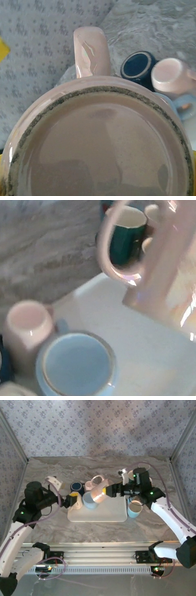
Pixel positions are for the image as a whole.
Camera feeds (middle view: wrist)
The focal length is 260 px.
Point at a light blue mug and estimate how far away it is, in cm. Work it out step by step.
Position in the image: (78, 371)
Opposite edges: (41, 391), (115, 357)
Apparent span = sqrt((115 - 41)**2 + (391 - 357)**2) = 81 px
Real span ~ 9.8 cm
Depth = focal length * real span / apparent span = 260 * 9.8 / 81 = 31.5 cm
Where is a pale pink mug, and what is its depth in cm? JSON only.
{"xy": [27, 326], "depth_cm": 33.4}
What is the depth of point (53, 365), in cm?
31.7
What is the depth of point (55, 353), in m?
0.329
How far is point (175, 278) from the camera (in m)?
0.189
